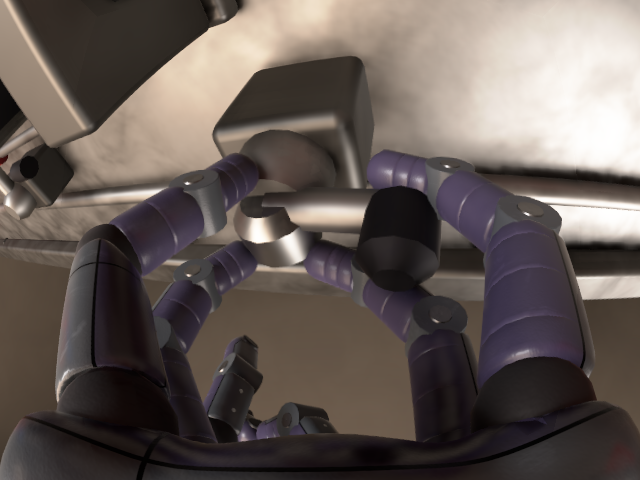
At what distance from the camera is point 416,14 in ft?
0.499

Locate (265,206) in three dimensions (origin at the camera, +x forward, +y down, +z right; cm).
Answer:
(14.2, -1.5, -2.4)

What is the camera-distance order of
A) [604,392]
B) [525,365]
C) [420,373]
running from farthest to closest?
[604,392]
[420,373]
[525,365]

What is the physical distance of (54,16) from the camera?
0.067 m

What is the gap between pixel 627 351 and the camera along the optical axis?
1.225m

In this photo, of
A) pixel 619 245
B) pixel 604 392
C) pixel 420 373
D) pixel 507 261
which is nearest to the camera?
pixel 507 261

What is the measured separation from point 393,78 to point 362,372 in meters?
1.663

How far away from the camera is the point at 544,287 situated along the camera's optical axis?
2.11 inches

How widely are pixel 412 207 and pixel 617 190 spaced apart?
222 millimetres

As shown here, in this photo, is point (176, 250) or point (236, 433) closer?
point (176, 250)

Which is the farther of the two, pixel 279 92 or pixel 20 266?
pixel 20 266

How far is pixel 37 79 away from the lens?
7.6cm

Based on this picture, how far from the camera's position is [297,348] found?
5.925 feet

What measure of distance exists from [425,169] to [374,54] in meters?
0.107

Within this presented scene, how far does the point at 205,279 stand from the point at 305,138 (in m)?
0.077

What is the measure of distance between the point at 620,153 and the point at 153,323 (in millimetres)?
308

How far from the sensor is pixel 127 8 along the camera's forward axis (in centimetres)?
9.7

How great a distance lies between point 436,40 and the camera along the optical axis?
16.2 centimetres

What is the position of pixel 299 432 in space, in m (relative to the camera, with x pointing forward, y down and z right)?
(0.134, 0.088, -0.009)

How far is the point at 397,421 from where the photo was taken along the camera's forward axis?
143.3 centimetres

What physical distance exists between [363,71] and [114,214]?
38.1 cm

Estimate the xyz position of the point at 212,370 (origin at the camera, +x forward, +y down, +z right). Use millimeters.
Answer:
(1826, 791, -652)

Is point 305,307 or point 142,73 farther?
point 305,307
